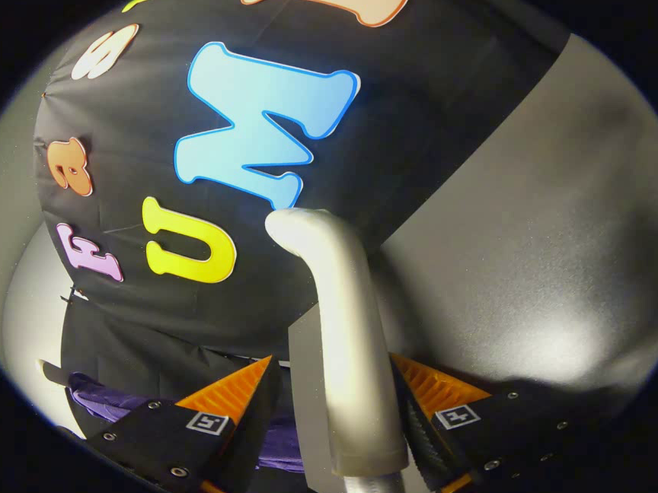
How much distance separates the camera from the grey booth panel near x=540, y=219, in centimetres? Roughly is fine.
The depth is 10cm.
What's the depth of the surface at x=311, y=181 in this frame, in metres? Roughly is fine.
It's roughly 0.50m from the lens.
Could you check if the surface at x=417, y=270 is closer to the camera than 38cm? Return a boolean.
true
